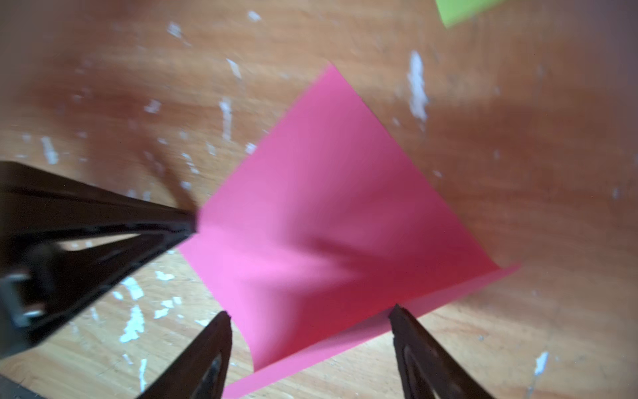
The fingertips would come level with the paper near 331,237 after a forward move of 41 mm.
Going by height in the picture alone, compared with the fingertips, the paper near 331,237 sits higher.
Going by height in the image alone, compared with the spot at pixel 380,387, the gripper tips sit higher.
